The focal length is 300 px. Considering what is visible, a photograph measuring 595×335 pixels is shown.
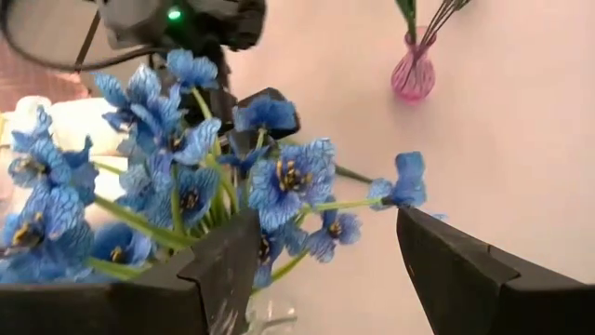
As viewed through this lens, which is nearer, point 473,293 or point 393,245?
point 473,293

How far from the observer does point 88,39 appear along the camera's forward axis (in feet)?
7.443

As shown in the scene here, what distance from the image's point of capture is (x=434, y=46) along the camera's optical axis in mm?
503

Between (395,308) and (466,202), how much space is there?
0.531 ft

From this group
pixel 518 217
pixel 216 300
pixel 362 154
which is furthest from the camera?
pixel 362 154

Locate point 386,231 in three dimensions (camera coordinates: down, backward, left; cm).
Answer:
(8.0, -39.0, -11.0)

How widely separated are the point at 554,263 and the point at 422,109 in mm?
253

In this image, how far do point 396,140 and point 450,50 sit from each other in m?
0.194

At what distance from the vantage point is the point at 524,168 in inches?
15.23

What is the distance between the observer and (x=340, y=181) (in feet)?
1.426

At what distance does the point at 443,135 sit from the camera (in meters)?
0.431

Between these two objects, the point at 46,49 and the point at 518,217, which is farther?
the point at 46,49

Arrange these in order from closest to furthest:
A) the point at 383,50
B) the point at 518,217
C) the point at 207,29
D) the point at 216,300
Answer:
1. the point at 216,300
2. the point at 207,29
3. the point at 518,217
4. the point at 383,50

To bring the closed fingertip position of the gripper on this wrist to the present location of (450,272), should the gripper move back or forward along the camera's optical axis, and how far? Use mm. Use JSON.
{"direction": "back", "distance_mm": 36}

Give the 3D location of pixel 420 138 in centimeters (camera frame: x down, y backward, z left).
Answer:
(-4.6, -43.7, -17.3)

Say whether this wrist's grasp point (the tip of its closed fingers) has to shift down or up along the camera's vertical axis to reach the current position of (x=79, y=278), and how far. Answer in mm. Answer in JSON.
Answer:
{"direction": "down", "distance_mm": 26}

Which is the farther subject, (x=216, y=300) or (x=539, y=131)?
(x=539, y=131)

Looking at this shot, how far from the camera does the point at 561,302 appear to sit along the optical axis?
4.5 centimetres

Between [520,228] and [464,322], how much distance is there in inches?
14.52

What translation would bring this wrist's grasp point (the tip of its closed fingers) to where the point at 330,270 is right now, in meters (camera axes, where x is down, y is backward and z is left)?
(0.110, -0.274, -0.026)

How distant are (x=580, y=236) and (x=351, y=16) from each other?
1.612ft

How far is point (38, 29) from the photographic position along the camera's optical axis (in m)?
2.454

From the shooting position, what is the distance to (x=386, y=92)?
0.483 meters

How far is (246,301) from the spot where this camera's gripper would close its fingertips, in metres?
0.040

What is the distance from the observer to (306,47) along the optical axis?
565 millimetres

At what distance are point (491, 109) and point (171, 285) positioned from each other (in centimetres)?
49.4

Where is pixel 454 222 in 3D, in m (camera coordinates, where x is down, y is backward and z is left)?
(0.066, -0.377, -0.192)
